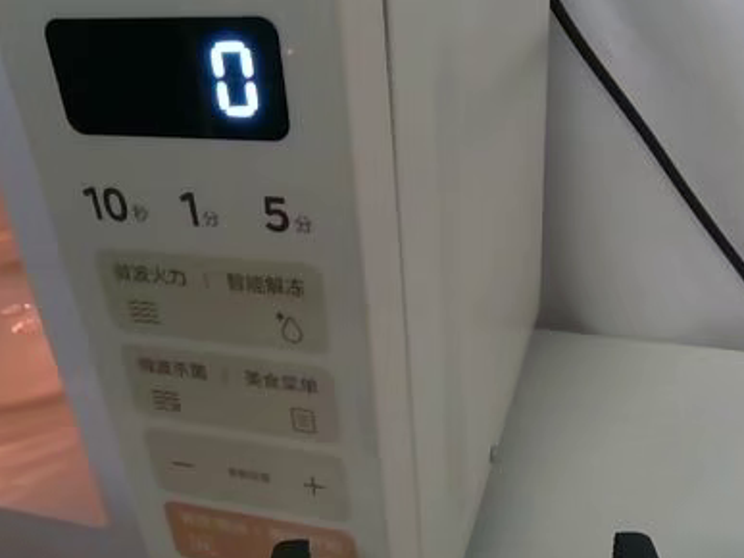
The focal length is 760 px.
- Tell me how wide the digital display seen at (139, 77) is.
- About 0.024 metres across.
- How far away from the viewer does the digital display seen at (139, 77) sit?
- Depth: 0.156 metres.
